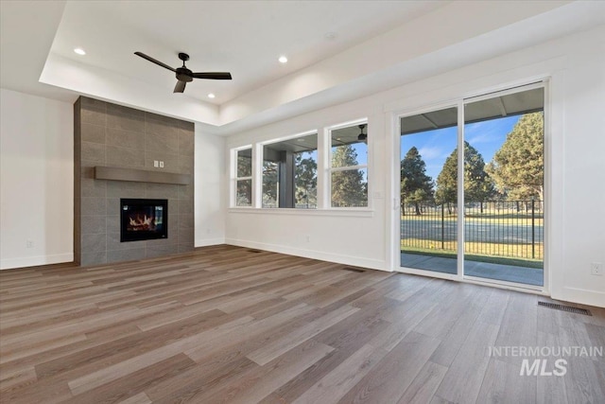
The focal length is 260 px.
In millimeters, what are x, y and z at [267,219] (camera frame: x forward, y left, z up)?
(5852, 765, -377)

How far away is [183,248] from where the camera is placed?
18.5 ft

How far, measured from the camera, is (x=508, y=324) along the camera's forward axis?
2.22 m

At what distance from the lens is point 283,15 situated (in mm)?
3088

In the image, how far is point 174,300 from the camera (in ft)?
9.14

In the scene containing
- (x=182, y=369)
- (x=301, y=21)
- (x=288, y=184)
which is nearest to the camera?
(x=182, y=369)

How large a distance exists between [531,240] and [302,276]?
293cm

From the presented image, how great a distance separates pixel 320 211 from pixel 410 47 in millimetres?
2815

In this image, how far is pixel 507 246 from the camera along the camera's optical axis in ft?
11.4

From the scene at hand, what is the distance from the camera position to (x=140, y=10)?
9.86 ft

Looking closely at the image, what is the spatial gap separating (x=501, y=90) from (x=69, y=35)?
5545mm

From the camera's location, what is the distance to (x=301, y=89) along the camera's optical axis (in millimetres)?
4309

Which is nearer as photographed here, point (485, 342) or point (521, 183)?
point (485, 342)

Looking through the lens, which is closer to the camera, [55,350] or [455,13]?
[55,350]

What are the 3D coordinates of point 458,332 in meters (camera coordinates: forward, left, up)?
(2.10, -1.23, -1.04)

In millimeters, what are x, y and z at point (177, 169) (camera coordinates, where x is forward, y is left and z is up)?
(5605, 2660, 683)

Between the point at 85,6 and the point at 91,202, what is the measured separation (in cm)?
299

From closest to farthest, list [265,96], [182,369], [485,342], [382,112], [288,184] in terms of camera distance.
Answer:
[182,369] < [485,342] < [382,112] < [265,96] < [288,184]

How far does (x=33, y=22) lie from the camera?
2658 mm

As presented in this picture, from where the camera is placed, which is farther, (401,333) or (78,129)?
(78,129)

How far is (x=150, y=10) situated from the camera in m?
3.01

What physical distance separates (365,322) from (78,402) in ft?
6.28

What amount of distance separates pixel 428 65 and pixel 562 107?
147 centimetres
